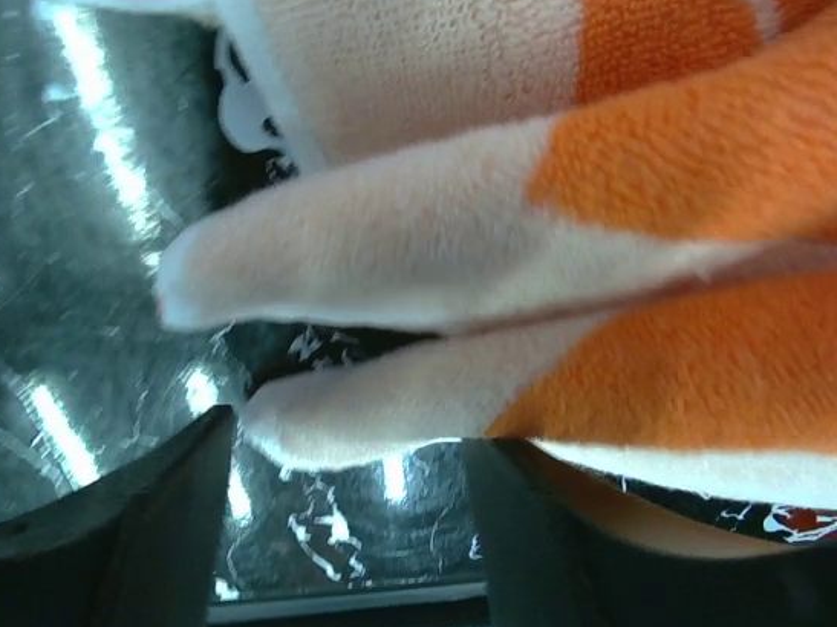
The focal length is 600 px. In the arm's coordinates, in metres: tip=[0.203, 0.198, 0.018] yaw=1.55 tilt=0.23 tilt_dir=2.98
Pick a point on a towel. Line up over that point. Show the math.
Towel: pixel (569, 170)
Where the gripper would land: (346, 422)
Offset right in the picture ~ 0.031 m
Offset up in the picture ~ 0.074 m
Picture right, in the arm's axes = (cos(yaw), sin(yaw)) = (cos(1.55), sin(1.55)) = (0.021, 1.000)
Picture up, in the arm's axes = (-sin(yaw), cos(yaw)) = (-1.000, 0.021)
Move = offset right * picture right + offset up * picture up = 0.031 * (0.021, 1.000) + 0.074 * (-1.000, 0.021) = (-0.073, 0.033) m
Target = tip + move = (0.203, 0.198) + (-0.073, 0.033) = (0.130, 0.231) m
Distance to move = sqrt((-0.073)**2 + 0.033**2) = 0.080 m
Lined up before moving (within 0.02 m)? 0.080 >= 0.02, so no
